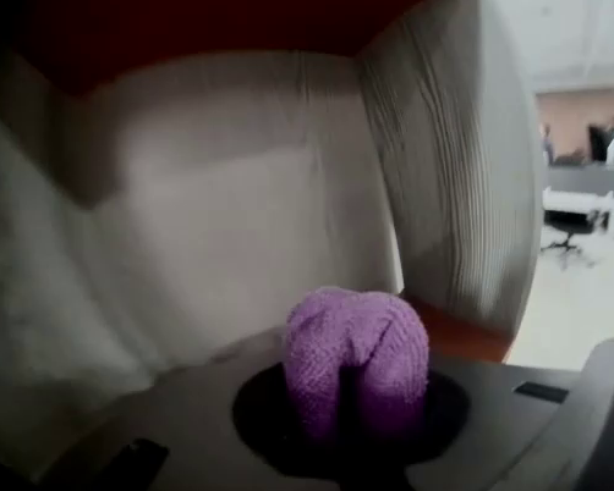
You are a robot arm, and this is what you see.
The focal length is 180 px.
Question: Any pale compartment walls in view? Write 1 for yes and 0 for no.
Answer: 1

